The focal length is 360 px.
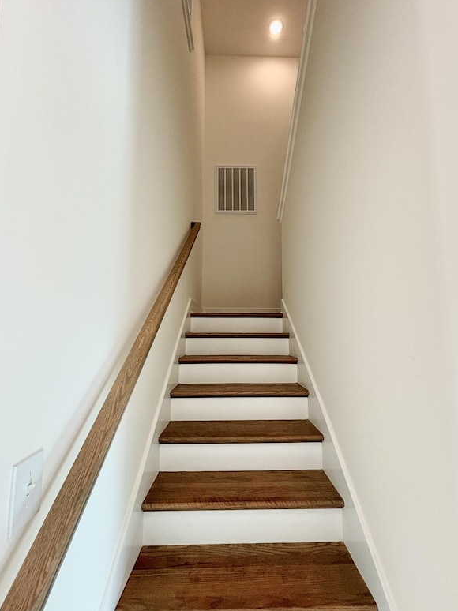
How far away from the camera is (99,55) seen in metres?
1.02

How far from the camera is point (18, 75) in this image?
2.11 feet

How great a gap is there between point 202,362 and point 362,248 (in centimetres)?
133

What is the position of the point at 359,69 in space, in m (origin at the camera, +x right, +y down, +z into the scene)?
(0.49, -0.88, 1.33)

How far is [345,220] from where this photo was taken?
147cm

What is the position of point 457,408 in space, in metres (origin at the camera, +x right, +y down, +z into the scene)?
(0.49, 0.22, 0.76)

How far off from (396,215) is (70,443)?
3.45ft

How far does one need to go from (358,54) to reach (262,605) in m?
1.93

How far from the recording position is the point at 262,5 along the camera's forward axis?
374 centimetres

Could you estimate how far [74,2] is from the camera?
862 millimetres

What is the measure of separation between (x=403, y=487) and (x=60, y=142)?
1.23 meters

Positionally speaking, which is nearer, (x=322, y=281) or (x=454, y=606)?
(x=454, y=606)

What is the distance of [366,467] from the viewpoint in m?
1.24

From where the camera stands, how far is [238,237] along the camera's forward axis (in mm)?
4116

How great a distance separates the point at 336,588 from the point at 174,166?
7.32ft

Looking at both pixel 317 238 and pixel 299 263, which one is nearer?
pixel 317 238

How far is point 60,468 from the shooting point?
82 cm

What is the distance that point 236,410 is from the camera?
1.99 m

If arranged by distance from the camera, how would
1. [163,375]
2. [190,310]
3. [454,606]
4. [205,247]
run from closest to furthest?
[454,606] < [163,375] < [190,310] < [205,247]

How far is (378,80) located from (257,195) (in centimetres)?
307

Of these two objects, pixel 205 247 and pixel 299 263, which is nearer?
pixel 299 263

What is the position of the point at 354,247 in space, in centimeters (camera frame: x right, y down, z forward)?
(48, -22, 138)

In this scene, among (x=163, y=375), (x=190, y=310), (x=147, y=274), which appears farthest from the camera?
(x=190, y=310)
